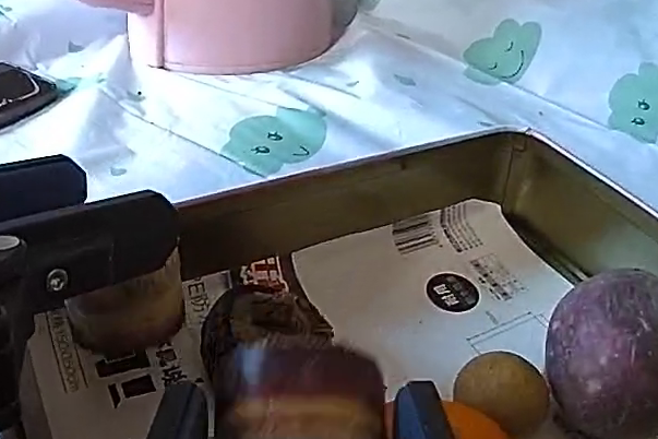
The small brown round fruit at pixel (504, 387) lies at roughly 17.2 cm from the camera.
